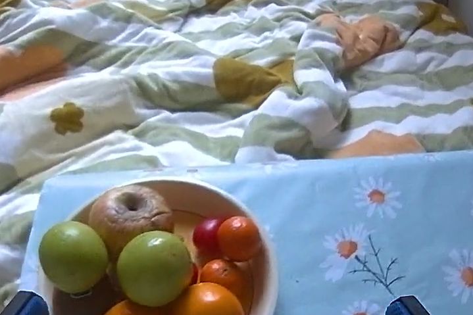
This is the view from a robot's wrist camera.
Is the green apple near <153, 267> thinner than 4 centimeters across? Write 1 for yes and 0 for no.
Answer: 0
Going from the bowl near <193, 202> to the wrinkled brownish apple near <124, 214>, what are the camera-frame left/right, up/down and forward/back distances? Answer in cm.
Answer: left by 5, down by 1, back by 7
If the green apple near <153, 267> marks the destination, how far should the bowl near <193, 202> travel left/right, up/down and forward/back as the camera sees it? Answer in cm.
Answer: left by 2, down by 4, back by 12
